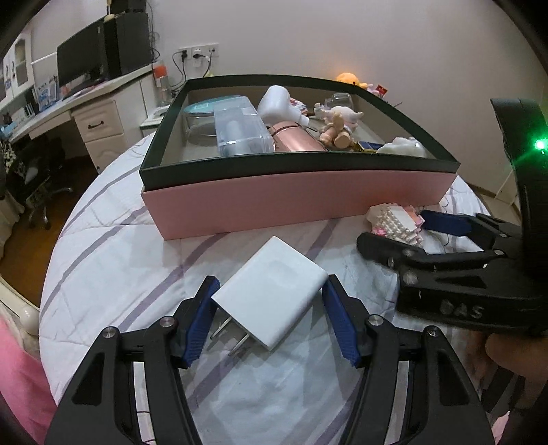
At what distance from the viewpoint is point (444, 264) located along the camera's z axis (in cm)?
7.6

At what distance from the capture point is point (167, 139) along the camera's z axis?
149mm

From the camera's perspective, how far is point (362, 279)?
0.419 ft

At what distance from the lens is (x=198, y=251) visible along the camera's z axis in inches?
5.23

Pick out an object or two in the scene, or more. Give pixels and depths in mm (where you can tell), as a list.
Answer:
- white plug charger [274, 297]: 96 mm
- desk [85, 113]
- pink box [294, 202]: 136 mm

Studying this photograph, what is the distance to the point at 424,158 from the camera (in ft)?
0.425

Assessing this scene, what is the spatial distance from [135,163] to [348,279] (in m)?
0.232

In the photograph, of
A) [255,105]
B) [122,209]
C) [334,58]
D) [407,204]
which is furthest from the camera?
[334,58]

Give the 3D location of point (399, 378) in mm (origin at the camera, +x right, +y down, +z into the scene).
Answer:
(79, 92, 82)

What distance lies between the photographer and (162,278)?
0.117 metres

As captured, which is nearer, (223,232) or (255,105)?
(223,232)

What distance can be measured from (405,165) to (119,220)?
22.8cm

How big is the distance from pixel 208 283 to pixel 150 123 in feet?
3.630

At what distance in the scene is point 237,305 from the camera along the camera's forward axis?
0.305 feet

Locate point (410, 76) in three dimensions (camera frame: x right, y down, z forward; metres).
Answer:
(0.952, -0.996, 0.903)

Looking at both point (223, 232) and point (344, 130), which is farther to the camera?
point (344, 130)

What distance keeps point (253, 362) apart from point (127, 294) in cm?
8.7

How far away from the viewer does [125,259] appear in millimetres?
121
